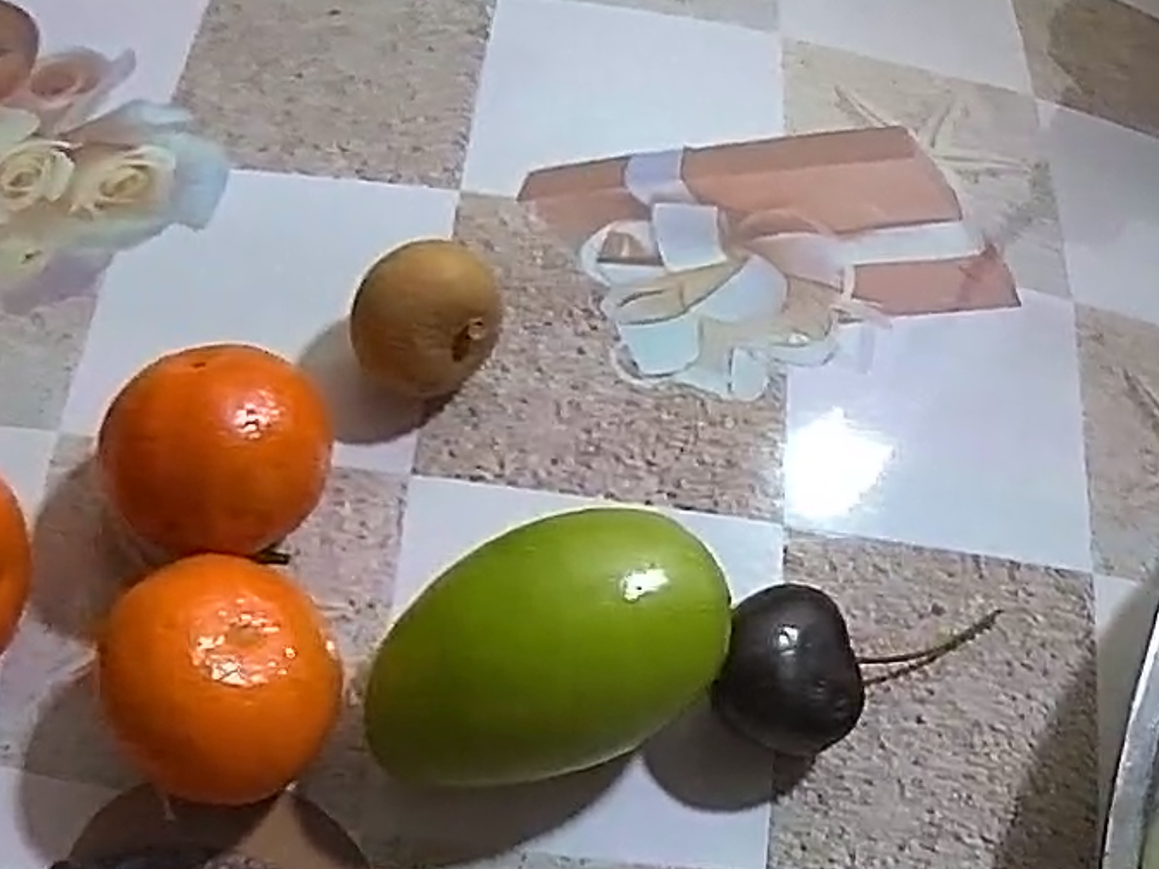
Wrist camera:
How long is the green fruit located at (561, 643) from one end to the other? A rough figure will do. 2 in, roughly.
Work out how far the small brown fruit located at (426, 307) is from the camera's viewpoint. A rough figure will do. Approximately 7 in.
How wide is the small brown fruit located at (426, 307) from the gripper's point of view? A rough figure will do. 1 in or so.
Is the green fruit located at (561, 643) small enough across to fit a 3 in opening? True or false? true
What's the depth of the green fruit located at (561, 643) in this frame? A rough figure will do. About 6 in.
